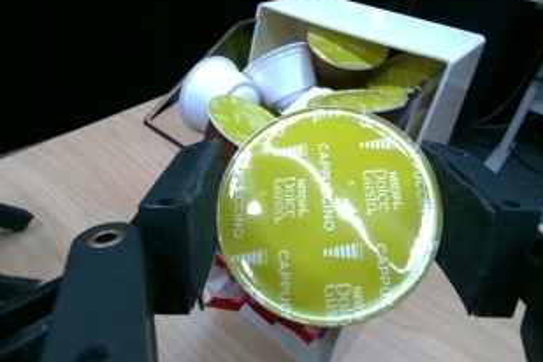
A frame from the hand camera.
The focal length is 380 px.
### To pick up the yellow-lidded coffee capsule at 331,220, how wide is it across?
Options: 26 mm | 45 mm
45 mm

### Now find how far the yellow-lidded coffee capsule at 331,220 is from the white box at 447,44.
Options: 180 mm | 307 mm
180 mm

